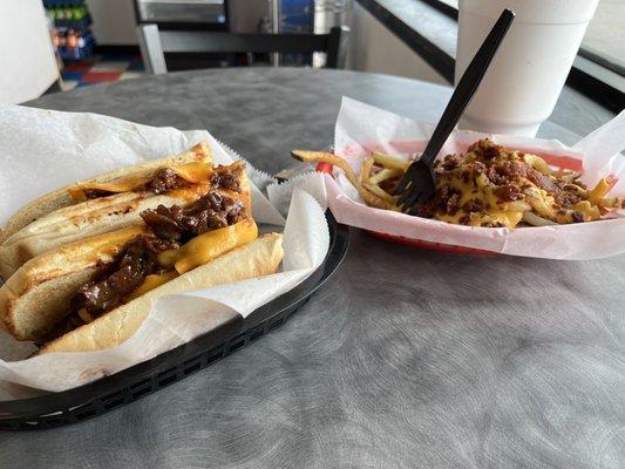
### Can you measure the chopped steak meat near 147,253 to the toasted hoagie roll near 196,278? Tell me briefly.
Straight line: 3 cm.

### What's the overall length of the black plastic fork? Tell me briefly.
Best guess, 14 cm.

### Say the depth of the toasted hoagie roll near 196,278. Tell me briefly.
Somewhere near 40 cm.

